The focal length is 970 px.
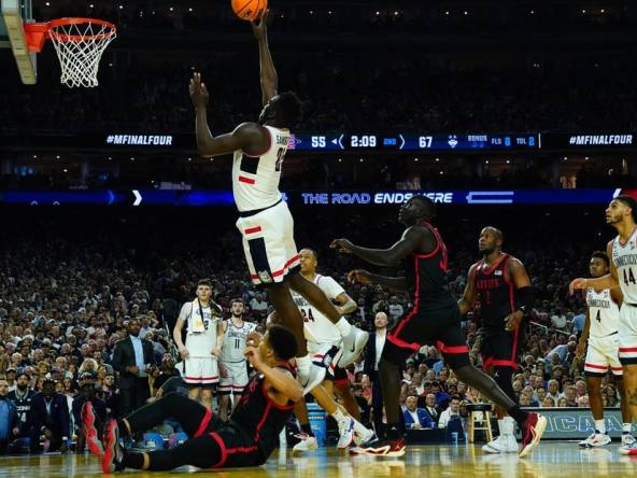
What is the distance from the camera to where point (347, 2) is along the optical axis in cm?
4163

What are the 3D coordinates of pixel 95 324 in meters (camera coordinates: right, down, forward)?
(-5.06, 1.94, 22.06)

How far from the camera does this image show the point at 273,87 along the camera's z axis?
9.70 m

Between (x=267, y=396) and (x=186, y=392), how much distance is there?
6.99 meters

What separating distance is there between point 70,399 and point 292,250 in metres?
7.19

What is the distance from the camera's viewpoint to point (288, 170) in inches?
1602

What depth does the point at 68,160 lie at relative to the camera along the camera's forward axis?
39.8 meters

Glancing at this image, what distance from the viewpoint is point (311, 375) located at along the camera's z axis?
917 centimetres

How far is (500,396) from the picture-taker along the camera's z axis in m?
9.10

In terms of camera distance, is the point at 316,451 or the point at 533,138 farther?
the point at 533,138

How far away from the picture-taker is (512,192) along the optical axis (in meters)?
36.0

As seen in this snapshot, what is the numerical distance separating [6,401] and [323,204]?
22.4 metres

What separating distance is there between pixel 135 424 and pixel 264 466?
1.20 meters

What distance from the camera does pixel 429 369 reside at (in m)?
19.1

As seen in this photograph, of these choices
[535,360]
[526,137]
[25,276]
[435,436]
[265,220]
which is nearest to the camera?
[265,220]

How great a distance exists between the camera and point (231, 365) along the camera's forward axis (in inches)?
578

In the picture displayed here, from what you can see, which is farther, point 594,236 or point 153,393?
point 594,236

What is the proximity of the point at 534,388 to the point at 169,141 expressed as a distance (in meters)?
21.1

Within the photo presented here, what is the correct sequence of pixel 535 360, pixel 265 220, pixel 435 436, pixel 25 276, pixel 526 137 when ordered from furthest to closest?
pixel 526 137 > pixel 25 276 > pixel 535 360 > pixel 435 436 > pixel 265 220

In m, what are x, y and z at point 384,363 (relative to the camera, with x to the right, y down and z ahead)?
(0.63, 1.18, 9.25)

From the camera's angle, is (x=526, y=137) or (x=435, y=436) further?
(x=526, y=137)

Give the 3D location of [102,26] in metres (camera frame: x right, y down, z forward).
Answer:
(-3.22, -3.17, 14.53)

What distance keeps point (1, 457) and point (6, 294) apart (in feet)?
51.0
